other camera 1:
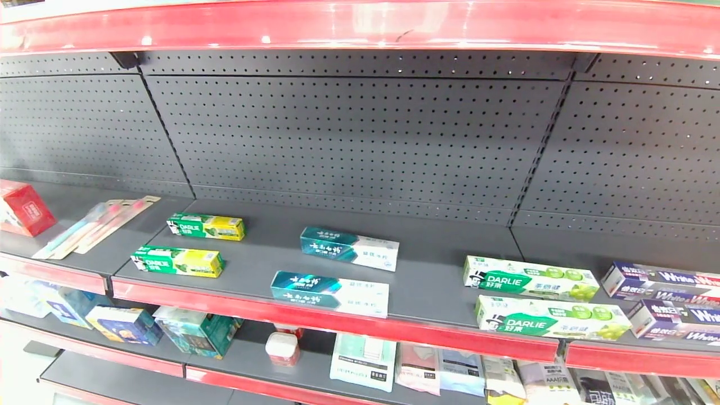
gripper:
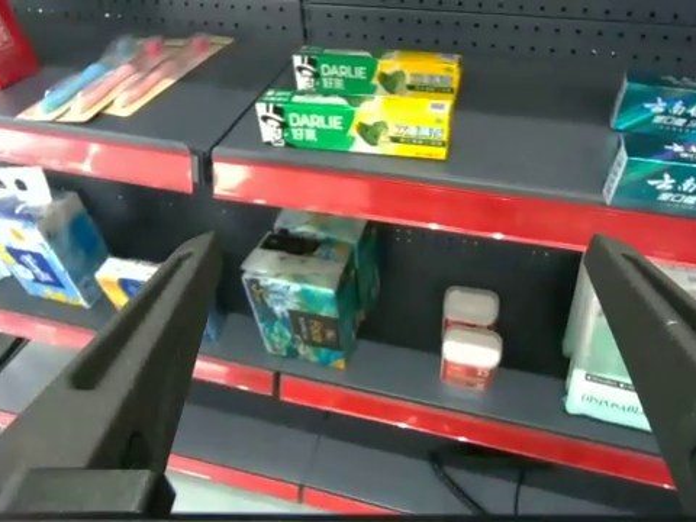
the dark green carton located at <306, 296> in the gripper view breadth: 6.3 inches
